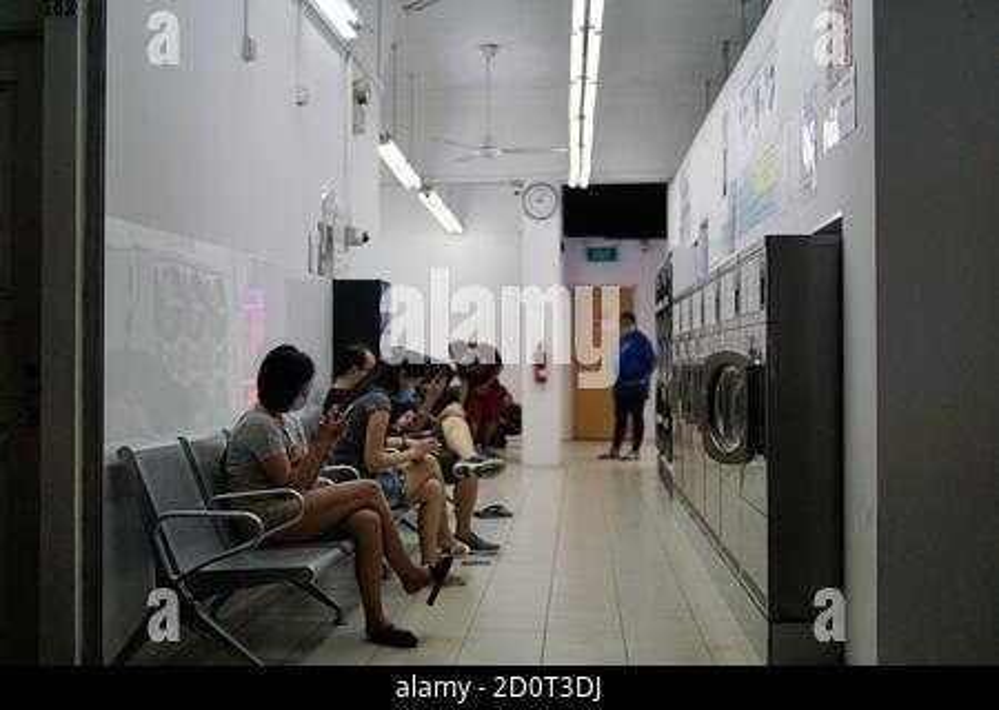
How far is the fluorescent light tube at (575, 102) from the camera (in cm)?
705.5
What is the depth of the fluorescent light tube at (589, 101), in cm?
719.1
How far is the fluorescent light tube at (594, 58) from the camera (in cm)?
611.3
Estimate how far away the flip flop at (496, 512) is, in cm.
709.2
